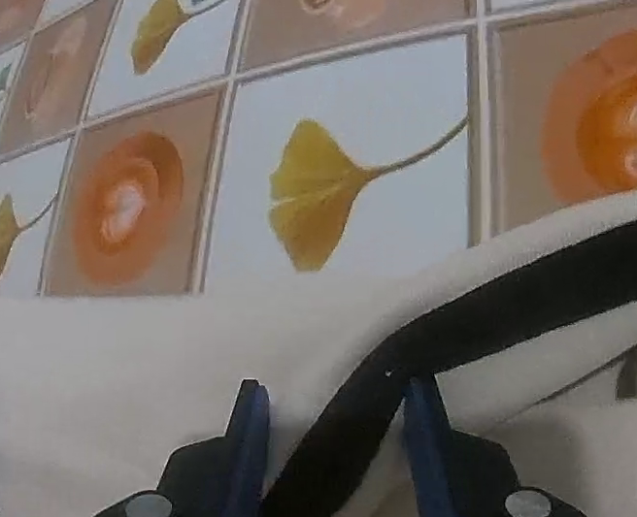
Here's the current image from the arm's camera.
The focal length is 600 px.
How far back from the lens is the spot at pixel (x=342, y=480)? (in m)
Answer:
0.115 metres
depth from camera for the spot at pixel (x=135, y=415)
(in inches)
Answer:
6.6 inches
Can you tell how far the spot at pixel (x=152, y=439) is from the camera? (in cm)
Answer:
16.1 centimetres
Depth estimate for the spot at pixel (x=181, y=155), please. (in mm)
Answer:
229 millimetres
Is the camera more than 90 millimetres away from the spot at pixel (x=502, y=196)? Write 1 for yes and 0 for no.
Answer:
1
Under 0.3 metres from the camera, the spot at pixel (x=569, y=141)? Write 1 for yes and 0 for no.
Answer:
1
